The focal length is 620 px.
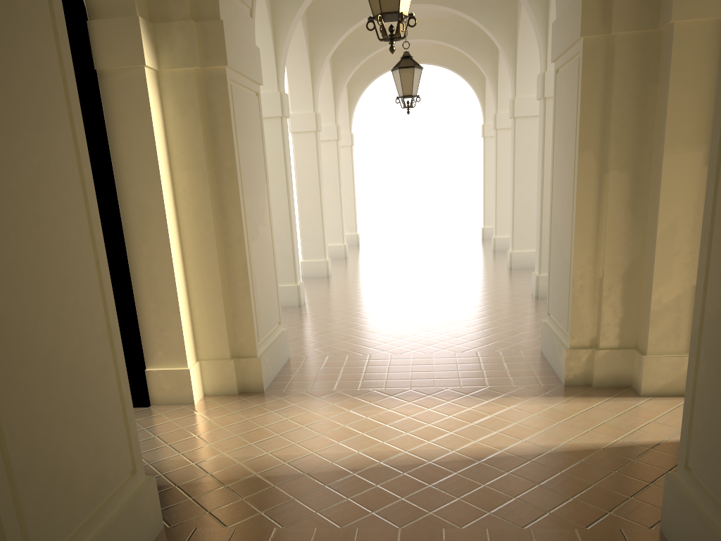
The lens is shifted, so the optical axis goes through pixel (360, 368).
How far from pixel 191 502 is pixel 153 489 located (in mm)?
538

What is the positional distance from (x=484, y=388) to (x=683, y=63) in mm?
3683

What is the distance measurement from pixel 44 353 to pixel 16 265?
48cm

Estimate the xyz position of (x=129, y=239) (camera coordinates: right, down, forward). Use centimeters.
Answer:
(-249, -139, 666)

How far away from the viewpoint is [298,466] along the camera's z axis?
5.40 metres

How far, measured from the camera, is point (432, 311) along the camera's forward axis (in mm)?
11288

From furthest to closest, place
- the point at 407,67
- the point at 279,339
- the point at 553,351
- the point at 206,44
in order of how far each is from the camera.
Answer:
the point at 407,67, the point at 279,339, the point at 553,351, the point at 206,44

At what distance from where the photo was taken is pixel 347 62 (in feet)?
59.3

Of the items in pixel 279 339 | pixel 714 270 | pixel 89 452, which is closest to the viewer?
pixel 714 270

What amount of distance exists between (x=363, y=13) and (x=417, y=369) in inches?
409

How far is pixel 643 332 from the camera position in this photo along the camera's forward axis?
6573 mm

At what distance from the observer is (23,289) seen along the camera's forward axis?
312 cm

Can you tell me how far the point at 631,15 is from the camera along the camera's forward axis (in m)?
5.80

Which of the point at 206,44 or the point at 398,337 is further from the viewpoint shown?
the point at 398,337

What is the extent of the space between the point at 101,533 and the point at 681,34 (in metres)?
6.29

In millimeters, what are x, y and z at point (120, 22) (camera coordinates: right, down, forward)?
(-2322, -3350, 5972)

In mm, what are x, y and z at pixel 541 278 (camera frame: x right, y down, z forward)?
(3468, -1727, 11794)

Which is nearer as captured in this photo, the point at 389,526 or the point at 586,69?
the point at 389,526

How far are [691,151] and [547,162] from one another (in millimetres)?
5605

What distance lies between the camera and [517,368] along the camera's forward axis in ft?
25.4

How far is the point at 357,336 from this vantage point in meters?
9.78

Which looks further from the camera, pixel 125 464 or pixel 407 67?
pixel 407 67

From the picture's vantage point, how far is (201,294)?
23.2 feet
